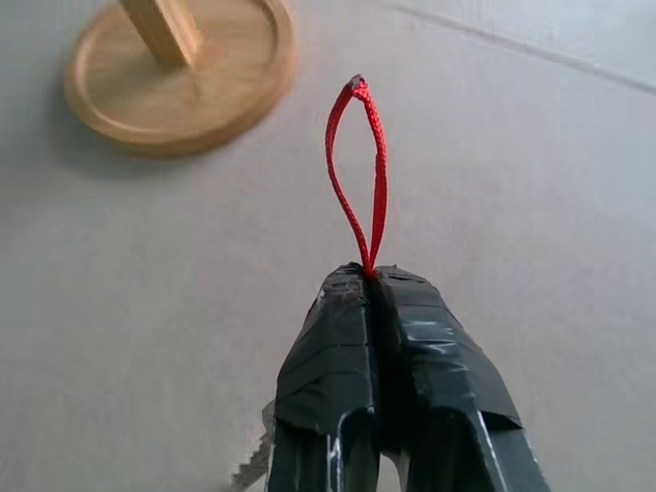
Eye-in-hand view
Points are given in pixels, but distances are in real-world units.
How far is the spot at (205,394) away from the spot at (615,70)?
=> approximately 10.3 inches
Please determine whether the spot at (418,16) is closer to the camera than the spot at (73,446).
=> nope
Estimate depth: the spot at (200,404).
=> approximately 6.4 inches
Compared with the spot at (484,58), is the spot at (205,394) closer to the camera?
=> yep
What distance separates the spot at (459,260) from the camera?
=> approximately 7.2 inches
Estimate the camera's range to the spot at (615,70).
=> approximately 8.6 inches
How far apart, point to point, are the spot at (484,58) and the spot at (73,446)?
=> approximately 10.9 inches
